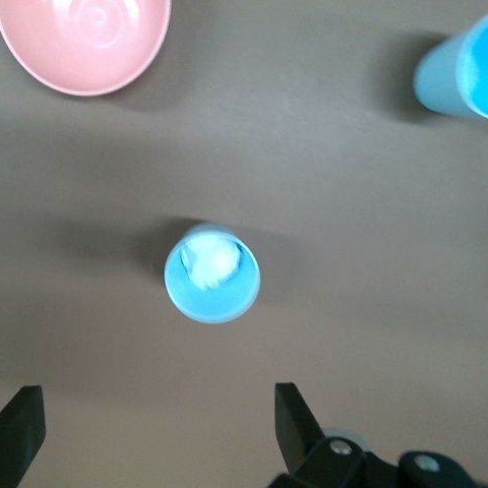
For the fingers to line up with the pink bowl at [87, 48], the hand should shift 7.1 cm left.
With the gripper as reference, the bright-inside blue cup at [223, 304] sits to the right.
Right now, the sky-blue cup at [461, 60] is 30.2 cm from the gripper tips.
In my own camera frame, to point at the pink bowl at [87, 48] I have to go up.
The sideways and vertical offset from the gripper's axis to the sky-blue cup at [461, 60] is 20.6 cm right and 17.7 cm up.
